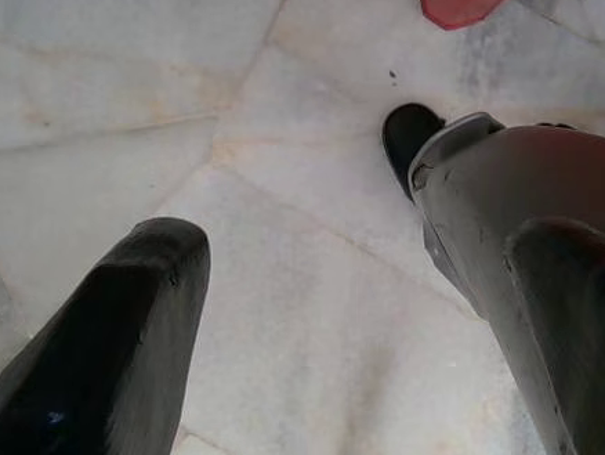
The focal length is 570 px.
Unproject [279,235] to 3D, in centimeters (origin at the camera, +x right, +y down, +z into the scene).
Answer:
(-2.6, 1.0, 64.5)

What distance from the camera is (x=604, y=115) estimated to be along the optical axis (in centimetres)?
58.3

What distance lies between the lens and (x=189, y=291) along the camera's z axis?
0.301ft

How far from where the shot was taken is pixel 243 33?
23.91 inches

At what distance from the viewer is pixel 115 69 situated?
63.3cm

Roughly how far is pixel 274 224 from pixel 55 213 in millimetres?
261

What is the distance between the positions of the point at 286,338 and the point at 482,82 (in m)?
0.362

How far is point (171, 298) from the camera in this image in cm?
7.9

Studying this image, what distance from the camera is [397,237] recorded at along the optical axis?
0.628 meters

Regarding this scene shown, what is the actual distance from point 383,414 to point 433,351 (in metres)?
0.098

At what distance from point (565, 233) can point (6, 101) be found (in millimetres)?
699

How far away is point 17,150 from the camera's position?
2.191 feet

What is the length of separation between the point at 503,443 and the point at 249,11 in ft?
1.869

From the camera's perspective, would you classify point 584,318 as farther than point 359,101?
No

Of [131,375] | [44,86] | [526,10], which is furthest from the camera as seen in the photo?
[44,86]

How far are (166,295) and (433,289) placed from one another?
585 millimetres

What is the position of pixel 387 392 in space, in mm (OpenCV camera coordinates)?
(100, 193, 665)

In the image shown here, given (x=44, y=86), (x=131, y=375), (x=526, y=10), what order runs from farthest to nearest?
(x=44, y=86) > (x=526, y=10) > (x=131, y=375)

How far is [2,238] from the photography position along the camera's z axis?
0.695 meters

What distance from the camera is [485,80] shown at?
589mm

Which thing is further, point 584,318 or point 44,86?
point 44,86

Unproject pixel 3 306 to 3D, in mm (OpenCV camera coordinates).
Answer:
(-368, 97, 713)
